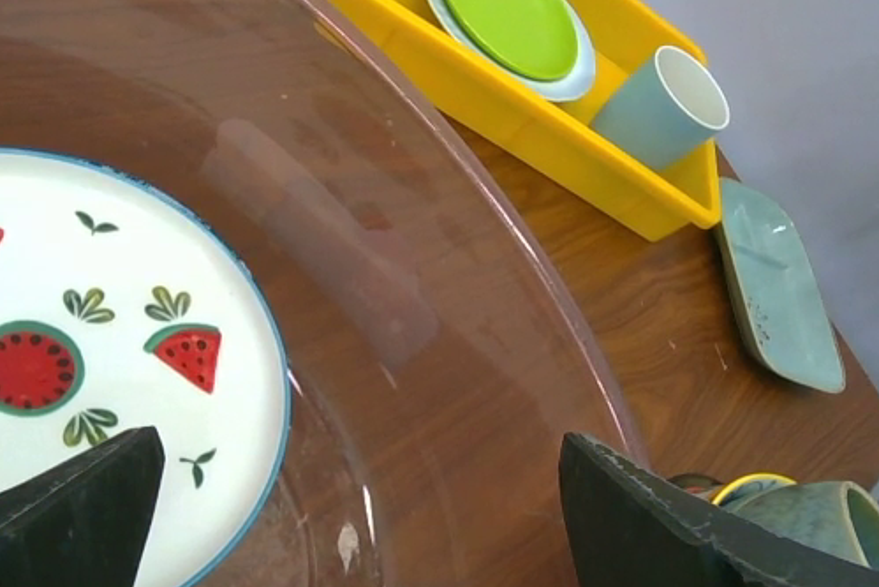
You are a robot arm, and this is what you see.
[request] Is the plate near [29, 309] left or right of the robot hand?
[reply] left
[request] Give me the range from the camera to the plate near [29, 309]. Give it in centimeters. Round it.
[reply] 28
